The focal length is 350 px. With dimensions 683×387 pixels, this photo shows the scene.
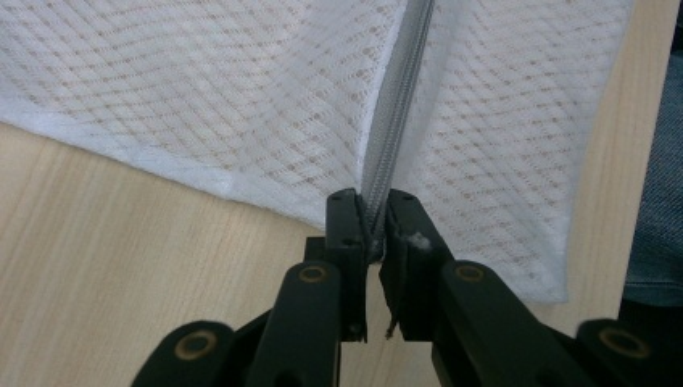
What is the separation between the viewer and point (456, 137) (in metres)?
0.146

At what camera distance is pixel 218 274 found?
0.443ft

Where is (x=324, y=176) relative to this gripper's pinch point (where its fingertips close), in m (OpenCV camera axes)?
(-0.016, -0.014, 0.027)

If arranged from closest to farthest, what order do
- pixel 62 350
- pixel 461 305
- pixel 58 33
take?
pixel 461 305
pixel 62 350
pixel 58 33

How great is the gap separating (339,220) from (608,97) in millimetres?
141

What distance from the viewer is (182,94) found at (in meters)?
0.147

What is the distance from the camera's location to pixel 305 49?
0.151 m

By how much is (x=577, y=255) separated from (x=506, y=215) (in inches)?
1.26

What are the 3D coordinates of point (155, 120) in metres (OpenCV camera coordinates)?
(-0.078, -0.031, 0.145)

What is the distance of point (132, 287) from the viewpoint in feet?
0.437

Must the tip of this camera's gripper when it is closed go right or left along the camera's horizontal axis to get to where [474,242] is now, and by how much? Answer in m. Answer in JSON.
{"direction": "right", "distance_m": 0.043}

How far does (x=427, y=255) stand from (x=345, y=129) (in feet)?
0.222

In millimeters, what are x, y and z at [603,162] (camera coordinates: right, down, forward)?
(110, -13, 146)

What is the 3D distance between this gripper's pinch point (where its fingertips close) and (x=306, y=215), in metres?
0.034

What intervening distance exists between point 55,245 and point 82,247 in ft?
0.035

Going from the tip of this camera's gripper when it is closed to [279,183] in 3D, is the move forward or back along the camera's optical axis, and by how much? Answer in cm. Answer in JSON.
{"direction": "forward", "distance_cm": 2.7}

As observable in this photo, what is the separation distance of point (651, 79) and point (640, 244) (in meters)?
0.083

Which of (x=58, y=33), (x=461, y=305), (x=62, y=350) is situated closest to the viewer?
(x=461, y=305)

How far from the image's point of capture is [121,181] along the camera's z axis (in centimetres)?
14.1

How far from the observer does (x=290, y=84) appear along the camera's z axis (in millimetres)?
148

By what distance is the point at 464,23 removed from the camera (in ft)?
0.507

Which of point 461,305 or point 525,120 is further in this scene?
point 525,120

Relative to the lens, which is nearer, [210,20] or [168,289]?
[168,289]

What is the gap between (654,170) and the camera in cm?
17.7

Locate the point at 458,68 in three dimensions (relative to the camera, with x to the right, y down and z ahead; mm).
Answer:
(51, -54, 151)

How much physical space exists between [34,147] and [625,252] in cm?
24.4
